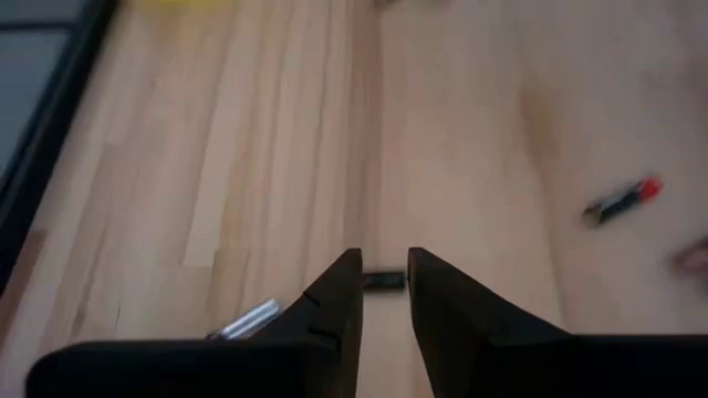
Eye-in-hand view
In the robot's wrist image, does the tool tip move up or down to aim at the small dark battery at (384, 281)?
down

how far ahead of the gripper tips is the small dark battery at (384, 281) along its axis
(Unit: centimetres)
about 9.8 centimetres

